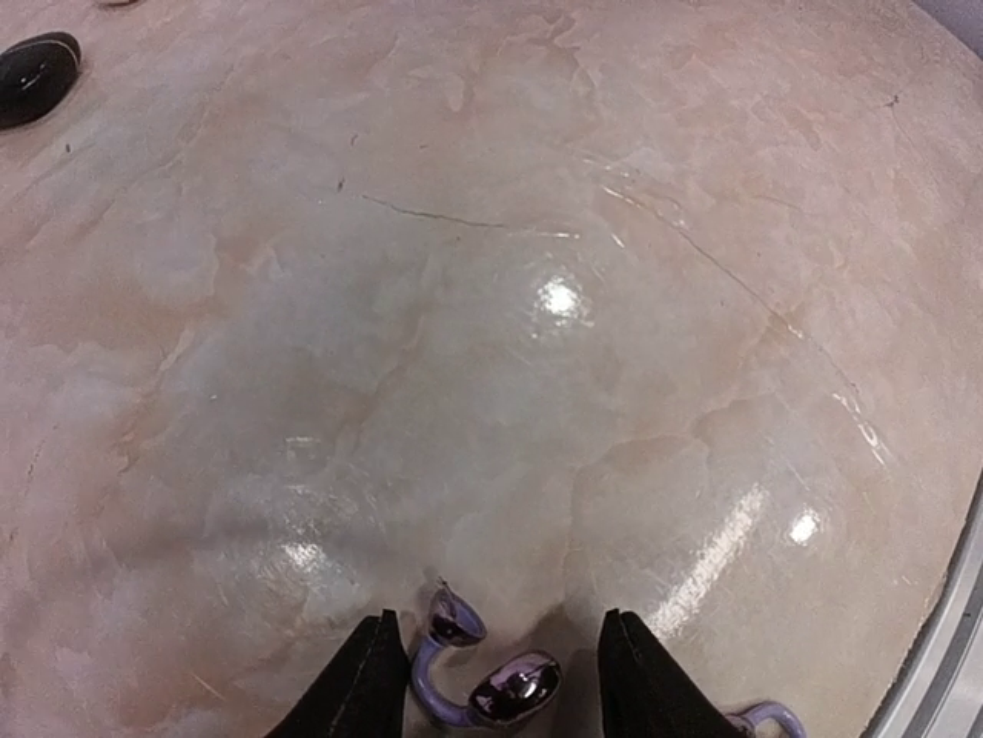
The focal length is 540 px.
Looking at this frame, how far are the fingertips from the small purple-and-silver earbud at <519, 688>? 12 millimeters
